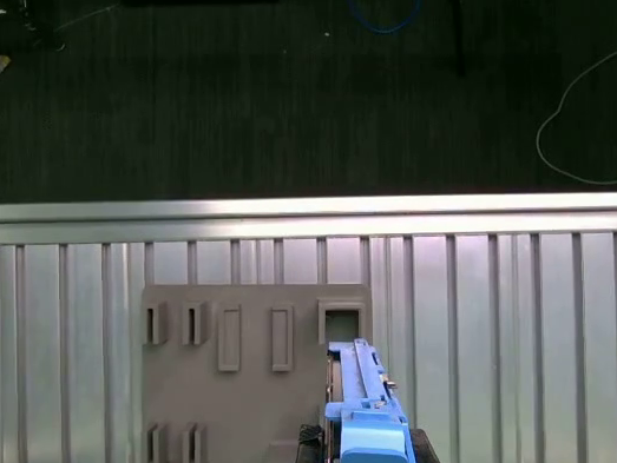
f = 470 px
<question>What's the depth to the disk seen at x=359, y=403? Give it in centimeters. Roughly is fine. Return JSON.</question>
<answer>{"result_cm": 15}</answer>
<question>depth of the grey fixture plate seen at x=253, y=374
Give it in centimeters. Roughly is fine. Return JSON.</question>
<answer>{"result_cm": 42}</answer>
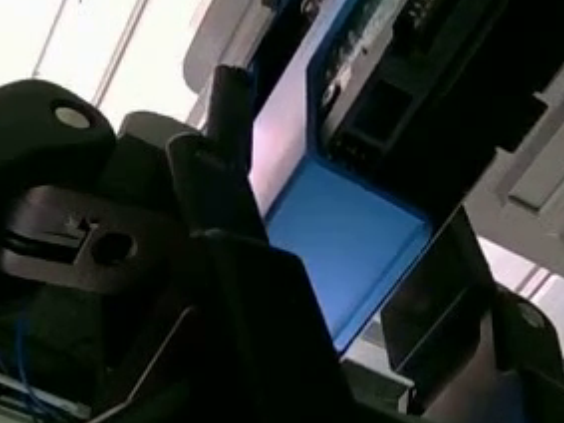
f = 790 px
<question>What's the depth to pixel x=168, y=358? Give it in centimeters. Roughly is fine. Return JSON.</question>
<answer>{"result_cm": 9}</answer>
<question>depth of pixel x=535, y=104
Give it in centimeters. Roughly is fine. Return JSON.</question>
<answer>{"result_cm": 11}</answer>
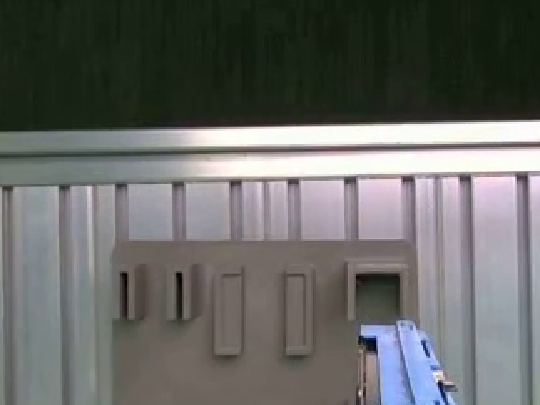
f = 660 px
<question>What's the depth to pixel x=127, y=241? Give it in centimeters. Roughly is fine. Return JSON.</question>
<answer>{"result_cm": 47}</answer>
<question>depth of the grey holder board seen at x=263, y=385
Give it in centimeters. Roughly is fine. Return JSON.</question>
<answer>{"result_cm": 45}</answer>
